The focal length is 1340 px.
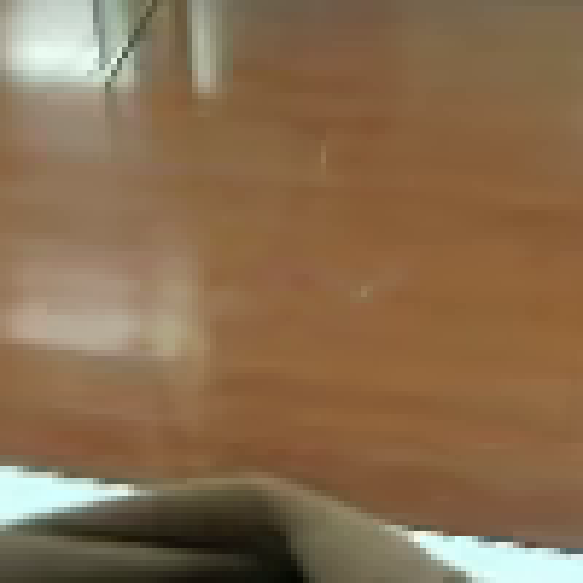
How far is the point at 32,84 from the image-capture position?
129.3 cm

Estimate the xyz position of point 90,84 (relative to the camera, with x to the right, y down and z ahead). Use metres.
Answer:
(-0.192, -0.198, 1.291)

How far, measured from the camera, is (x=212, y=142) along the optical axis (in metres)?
1.22

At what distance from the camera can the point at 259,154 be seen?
47.23 inches

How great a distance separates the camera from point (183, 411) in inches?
38.31

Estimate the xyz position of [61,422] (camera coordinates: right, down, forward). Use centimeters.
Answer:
(-16.6, 9.5, 97.0)

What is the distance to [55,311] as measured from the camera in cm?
105.6

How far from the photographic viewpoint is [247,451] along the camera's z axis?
3.093 feet

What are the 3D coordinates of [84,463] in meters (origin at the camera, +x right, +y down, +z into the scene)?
(-0.145, 0.121, 0.940)

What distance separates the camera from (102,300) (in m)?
1.06

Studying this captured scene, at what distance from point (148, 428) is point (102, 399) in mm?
48

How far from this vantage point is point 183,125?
1.24 m

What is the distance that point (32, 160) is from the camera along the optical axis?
1203 mm
